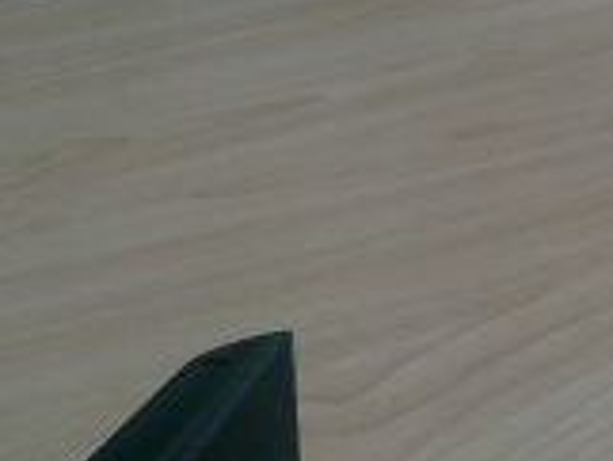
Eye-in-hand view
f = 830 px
Which is the more distant of the spot at column 234, row 5 and the spot at column 447, row 146?
the spot at column 234, row 5
Looking at this photo, what's the depth of the spot at column 321, row 245? I need it in centimetres.
25.1 centimeters
When you look at this picture and think about how far things are from the camera, which would you say is nearer, the spot at column 500, row 432 or the spot at column 62, row 139?
the spot at column 500, row 432
please estimate depth for the spot at column 595, row 451
I need it in centimetres.
16.9 centimeters
